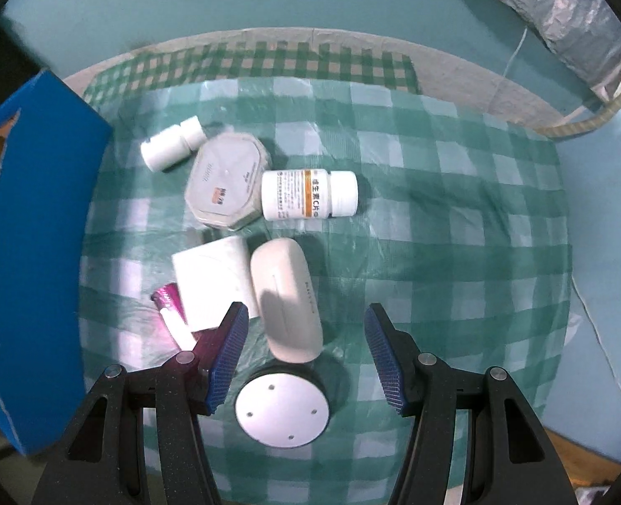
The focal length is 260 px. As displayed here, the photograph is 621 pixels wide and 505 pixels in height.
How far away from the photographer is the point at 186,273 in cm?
14.3

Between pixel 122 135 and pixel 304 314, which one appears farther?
pixel 122 135

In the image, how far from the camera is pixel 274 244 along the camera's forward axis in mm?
142

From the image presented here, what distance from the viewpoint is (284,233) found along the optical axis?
0.567 ft

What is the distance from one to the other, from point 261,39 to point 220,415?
825 mm

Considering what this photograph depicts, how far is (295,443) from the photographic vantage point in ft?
0.426

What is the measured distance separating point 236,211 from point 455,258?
0.160m

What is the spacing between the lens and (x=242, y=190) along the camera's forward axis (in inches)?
6.08

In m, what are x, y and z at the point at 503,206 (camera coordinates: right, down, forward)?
(0.171, -0.039, 0.178)

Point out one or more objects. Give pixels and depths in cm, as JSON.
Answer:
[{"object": "white square box", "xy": [211, 283], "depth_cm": 14.2}, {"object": "round white disc", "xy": [282, 408], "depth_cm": 13.3}, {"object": "white oval case", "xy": [284, 303], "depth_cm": 13.5}, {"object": "plain white bottle", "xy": [171, 143], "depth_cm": 15.3}, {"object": "checked tablecloth", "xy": [442, 246], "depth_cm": 17.4}, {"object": "pink lighter", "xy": [174, 315], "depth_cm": 15.3}]

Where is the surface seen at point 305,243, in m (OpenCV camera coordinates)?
(-0.003, -0.006, 0.172)

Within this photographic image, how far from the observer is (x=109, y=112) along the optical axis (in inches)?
6.99

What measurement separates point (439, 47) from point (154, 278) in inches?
33.05

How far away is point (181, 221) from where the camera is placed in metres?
0.171

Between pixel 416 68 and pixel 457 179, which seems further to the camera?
pixel 416 68

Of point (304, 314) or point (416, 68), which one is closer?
point (304, 314)

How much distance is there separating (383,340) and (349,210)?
0.085 m

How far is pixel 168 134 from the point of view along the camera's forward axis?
15.2cm
